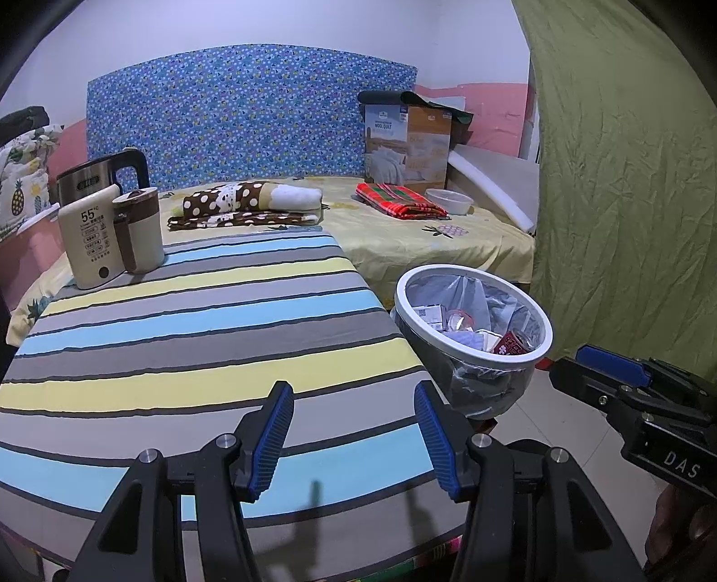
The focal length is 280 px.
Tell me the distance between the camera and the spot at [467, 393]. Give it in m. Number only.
0.298
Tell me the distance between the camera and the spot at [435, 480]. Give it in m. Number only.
0.161
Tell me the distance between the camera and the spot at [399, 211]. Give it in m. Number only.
0.948
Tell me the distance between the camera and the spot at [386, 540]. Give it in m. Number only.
0.121
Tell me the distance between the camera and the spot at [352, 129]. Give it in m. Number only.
1.443
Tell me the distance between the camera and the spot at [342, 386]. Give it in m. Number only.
0.235
